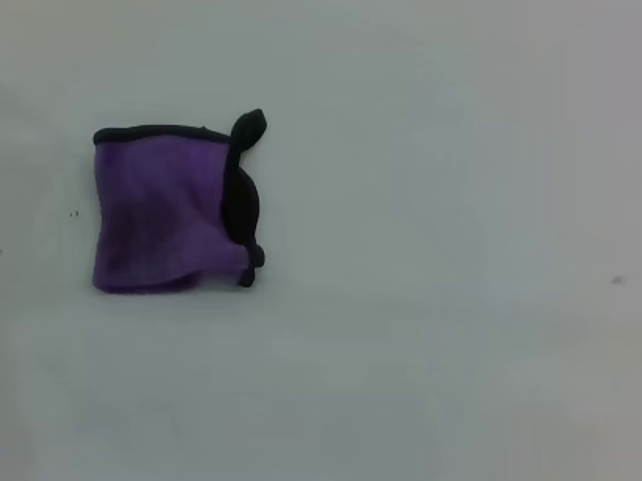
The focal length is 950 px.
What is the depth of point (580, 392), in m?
0.511
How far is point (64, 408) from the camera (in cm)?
52.5
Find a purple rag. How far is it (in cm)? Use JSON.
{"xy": [177, 197], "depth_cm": 57.6}
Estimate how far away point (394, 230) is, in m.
0.574
